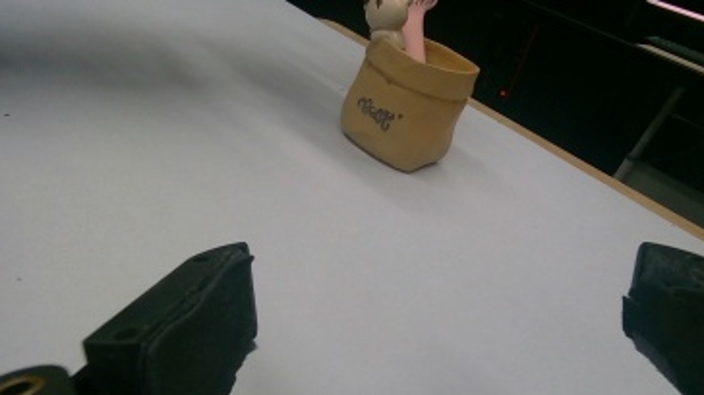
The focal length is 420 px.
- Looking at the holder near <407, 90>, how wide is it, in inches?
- 3.0 inches
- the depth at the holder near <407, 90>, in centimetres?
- 27.1 centimetres
